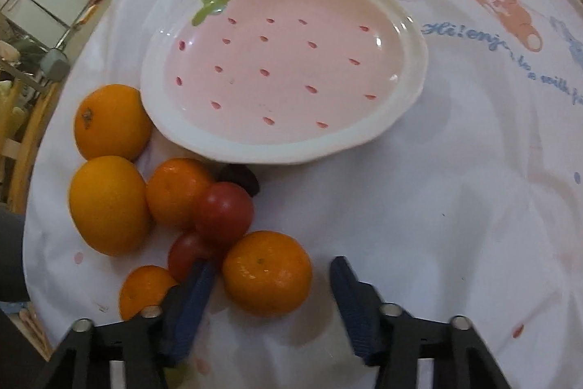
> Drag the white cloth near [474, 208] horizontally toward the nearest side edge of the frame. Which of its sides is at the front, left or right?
right
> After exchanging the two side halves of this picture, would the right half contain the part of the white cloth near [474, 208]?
no
